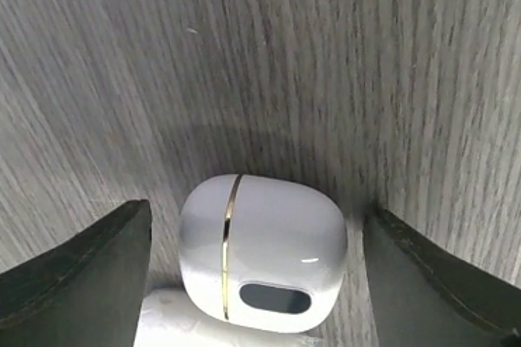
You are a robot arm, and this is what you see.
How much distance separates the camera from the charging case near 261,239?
13.2 centimetres
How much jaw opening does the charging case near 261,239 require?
4.2 centimetres
